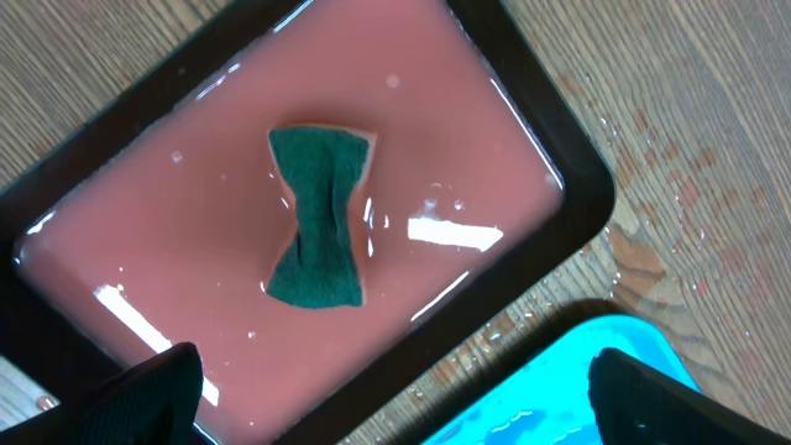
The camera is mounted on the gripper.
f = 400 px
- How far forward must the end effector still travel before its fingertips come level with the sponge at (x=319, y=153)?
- Around 11.0 cm forward.
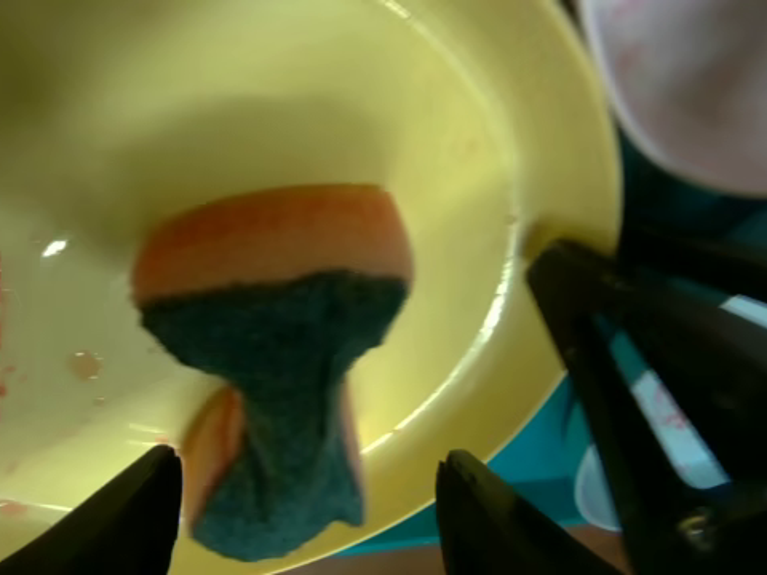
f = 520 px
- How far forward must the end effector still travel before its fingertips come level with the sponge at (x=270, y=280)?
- Around 1.2 cm forward.
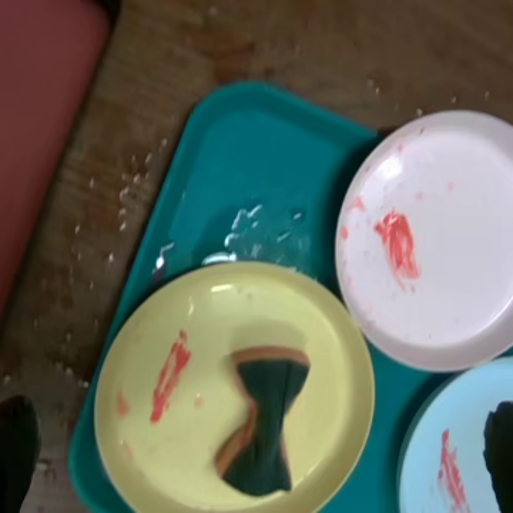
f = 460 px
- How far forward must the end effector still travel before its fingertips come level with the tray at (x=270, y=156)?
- Around 25.3 cm forward.
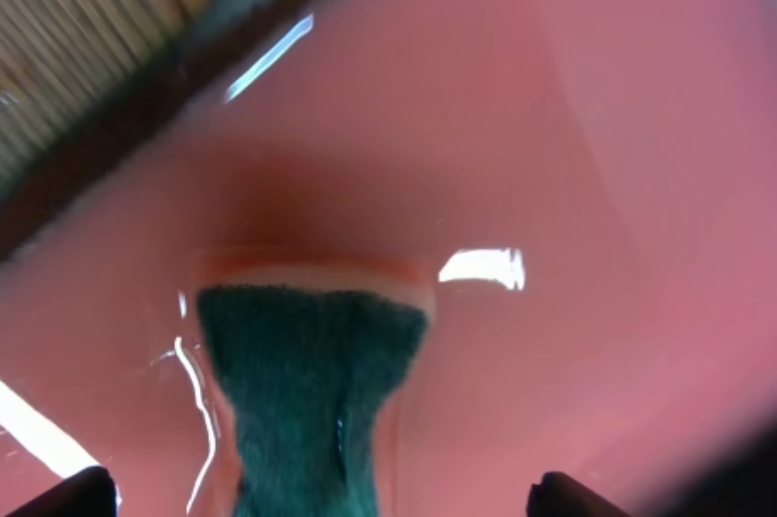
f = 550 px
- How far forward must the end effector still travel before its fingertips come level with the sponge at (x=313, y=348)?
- Around 2.6 cm forward.
